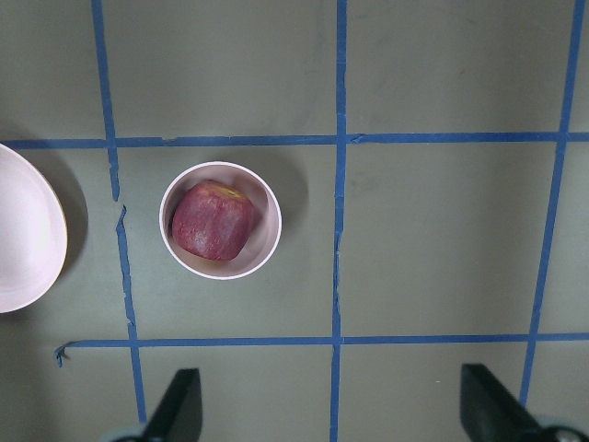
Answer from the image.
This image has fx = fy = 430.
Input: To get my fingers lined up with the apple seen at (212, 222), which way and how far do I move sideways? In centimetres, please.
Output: left 9.6 centimetres
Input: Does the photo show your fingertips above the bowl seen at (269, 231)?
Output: no
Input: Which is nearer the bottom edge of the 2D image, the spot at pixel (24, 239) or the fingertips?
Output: the fingertips
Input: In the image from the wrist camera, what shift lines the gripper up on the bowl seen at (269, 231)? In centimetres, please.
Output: left 4.4 centimetres, up 1.7 centimetres
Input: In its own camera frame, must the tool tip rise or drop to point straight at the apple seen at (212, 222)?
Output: up
